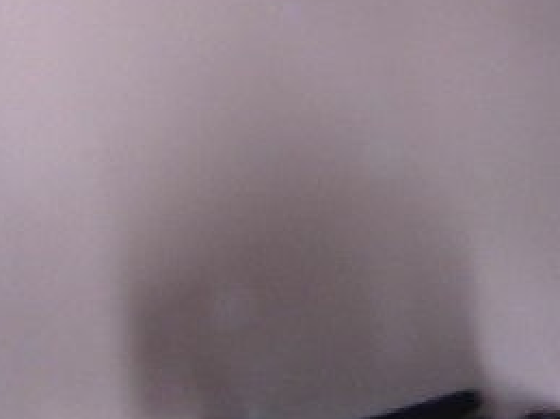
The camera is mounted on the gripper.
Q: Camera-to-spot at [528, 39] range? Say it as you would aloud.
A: Five inches.
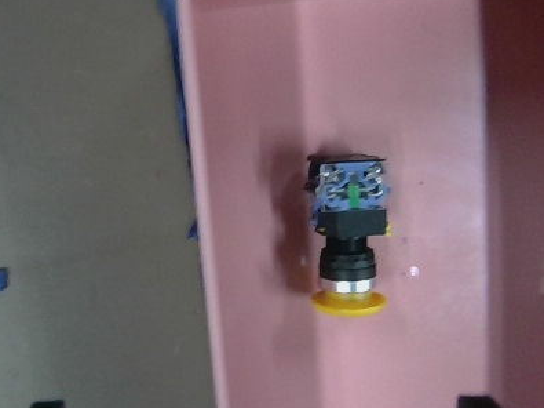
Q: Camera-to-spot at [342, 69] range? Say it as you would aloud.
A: Thirteen inches.
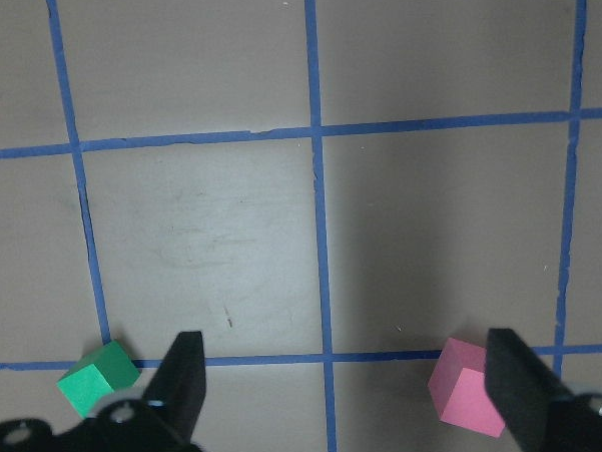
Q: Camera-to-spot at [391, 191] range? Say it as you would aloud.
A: Eighteen inches.
